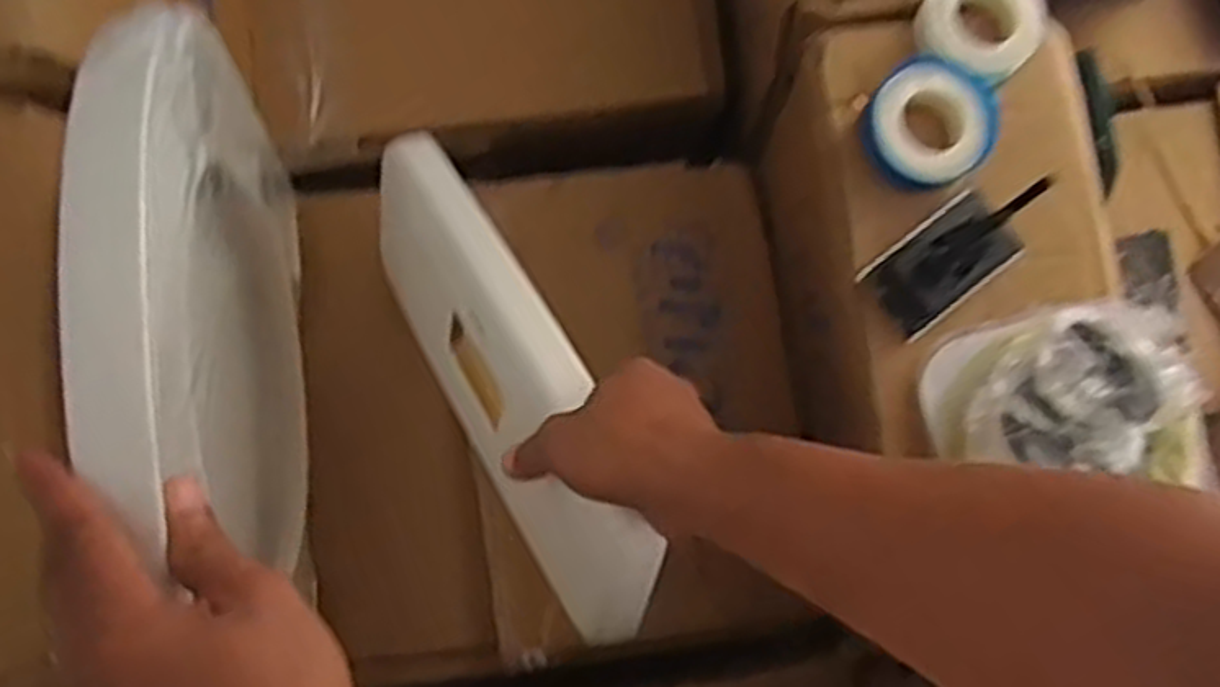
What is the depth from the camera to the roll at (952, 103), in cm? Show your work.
Opposite edges: (860, 122), (999, 122)
Real size parallel to the image plane ≈ 7.9 cm
Size in the image = 999 − 860 = 139 px
Focal length ≈ 1090 px
Distance from the camera = focal length × real size / size in the image = 1090 × 7.9 / 139 = 61.9 cm
